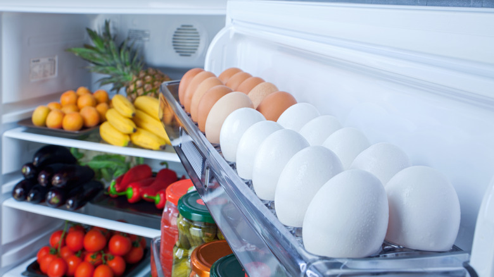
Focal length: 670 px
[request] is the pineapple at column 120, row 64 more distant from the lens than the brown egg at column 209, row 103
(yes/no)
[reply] Yes
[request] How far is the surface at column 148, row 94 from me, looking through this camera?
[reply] Roughly 5.2 feet
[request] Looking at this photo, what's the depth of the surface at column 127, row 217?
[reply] Roughly 5.0 feet
